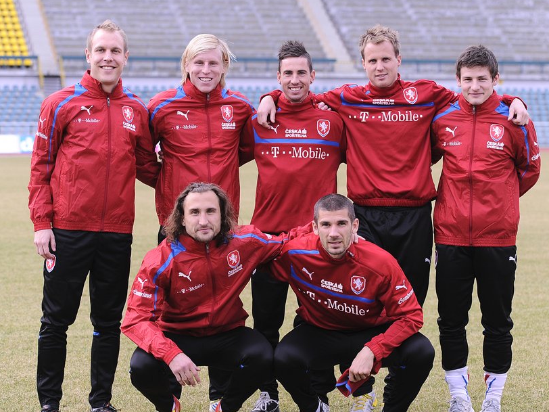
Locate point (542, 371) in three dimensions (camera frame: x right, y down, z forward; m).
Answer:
(1.69, 1.04, 4.78)

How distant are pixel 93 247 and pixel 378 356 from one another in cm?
156

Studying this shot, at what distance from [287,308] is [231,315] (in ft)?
8.62

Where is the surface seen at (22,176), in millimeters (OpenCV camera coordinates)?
(-5860, -690, 17927)

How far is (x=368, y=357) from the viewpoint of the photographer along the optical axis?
3.66 meters

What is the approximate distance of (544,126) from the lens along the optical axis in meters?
29.4

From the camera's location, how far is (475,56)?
395 cm

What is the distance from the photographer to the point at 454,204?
4023 millimetres

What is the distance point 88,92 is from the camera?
3997 millimetres

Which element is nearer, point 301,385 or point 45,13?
point 301,385

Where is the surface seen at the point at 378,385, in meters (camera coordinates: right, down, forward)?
(0.64, 1.11, 4.72)

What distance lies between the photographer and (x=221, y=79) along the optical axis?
4255mm

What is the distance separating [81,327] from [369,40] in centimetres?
327

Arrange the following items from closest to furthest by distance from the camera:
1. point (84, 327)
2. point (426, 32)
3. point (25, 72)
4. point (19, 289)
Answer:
point (84, 327) → point (19, 289) → point (25, 72) → point (426, 32)

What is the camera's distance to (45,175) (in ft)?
13.0

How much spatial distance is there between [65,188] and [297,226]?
4.08ft

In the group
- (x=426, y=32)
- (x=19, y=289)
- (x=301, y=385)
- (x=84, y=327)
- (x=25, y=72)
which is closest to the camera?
(x=301, y=385)

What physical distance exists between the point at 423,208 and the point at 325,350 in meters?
0.96

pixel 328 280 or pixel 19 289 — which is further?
pixel 19 289

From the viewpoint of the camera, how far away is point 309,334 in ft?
13.0

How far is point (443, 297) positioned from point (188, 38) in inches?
1165

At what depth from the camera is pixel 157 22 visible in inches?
1302

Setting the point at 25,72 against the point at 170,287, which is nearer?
the point at 170,287
